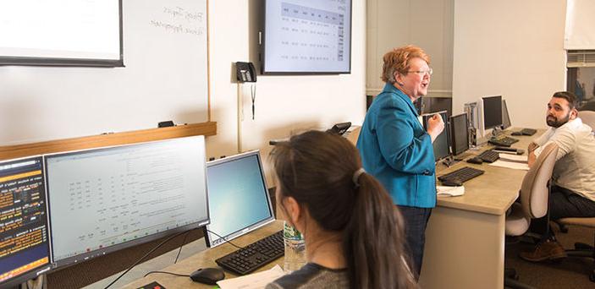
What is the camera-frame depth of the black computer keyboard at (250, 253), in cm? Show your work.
Opposite edges: (216, 264), (283, 234)
Physical span parallel to the image plane: about 25.0 cm
Span in pixels = sqrt((283 - 216)^2 + (264 - 234)^2) = 73 px
Focal length: about 480 px
Depth = focal length * physical span / span in pixels = 480 * 25.0 / 73 = 164.4 cm
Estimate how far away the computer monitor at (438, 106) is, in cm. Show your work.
Opposite edges: (422, 106), (452, 106)
Physical span parallel to the image plane: about 34.8 cm
Span in pixels = 452 - 422 = 30 px
Depth = focal length * physical span / span in pixels = 480 * 34.8 / 30 = 556.8 cm
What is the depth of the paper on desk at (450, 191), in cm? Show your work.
Opposite edges: (436, 190), (465, 191)
Physical span parallel to the image plane: about 15.3 cm
Span in pixels = sqrt((465 - 436)^2 + (191 - 190)^2) = 29 px
Depth = focal length * physical span / span in pixels = 480 * 15.3 / 29 = 253.2 cm
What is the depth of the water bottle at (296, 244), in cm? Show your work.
Opposite edges: (288, 223), (289, 272)
Physical span parallel to the image plane: about 16.7 cm
Span in pixels = sqrt((289 - 288)^2 + (272 - 223)^2) = 49 px
Depth = focal length * physical span / span in pixels = 480 * 16.7 / 49 = 163.6 cm
